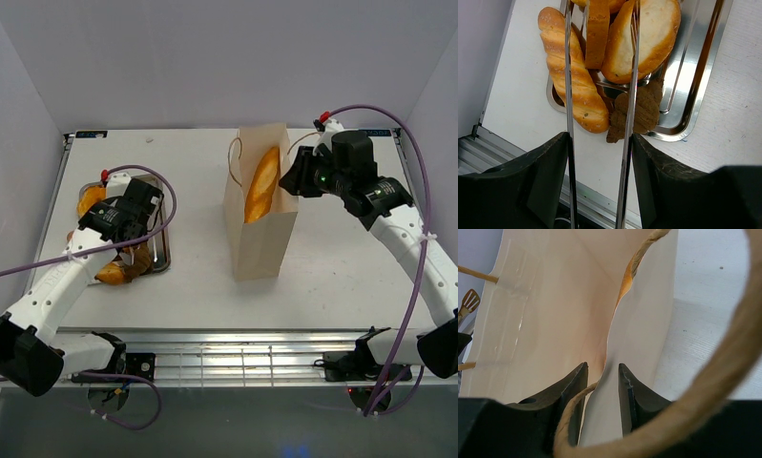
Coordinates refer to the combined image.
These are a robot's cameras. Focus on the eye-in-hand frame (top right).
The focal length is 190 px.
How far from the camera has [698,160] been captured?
299mm

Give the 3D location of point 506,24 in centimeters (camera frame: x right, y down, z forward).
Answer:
(-20.2, -18.4, 37.2)

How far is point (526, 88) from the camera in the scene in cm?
36.4

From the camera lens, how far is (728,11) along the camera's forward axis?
0.260 metres

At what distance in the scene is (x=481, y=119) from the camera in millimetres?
413

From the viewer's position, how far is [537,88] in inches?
14.09

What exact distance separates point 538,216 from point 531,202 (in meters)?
0.012

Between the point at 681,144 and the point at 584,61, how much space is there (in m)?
0.207

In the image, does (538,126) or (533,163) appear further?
(538,126)

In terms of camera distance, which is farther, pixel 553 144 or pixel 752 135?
pixel 752 135

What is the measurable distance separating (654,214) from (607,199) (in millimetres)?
295

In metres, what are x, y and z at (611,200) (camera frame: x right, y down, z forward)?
(0.009, 0.156, 0.348)

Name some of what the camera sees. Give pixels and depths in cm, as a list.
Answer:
- fake bread (648, 33): 23.8 cm

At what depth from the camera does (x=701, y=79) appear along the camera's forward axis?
276 millimetres

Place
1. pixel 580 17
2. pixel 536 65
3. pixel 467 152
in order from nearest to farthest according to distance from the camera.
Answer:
pixel 580 17
pixel 536 65
pixel 467 152

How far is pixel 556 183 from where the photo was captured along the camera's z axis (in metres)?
0.116

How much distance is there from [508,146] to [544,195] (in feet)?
1.161

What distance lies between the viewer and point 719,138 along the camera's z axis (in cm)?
28.7
